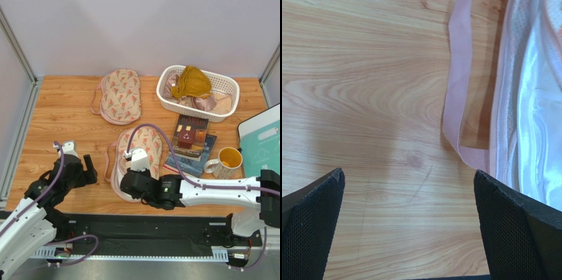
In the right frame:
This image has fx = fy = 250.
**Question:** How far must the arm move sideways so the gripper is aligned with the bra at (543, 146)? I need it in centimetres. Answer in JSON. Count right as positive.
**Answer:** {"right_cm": 13.0}

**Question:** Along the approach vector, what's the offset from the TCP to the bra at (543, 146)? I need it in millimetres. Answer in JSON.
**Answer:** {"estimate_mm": 74}

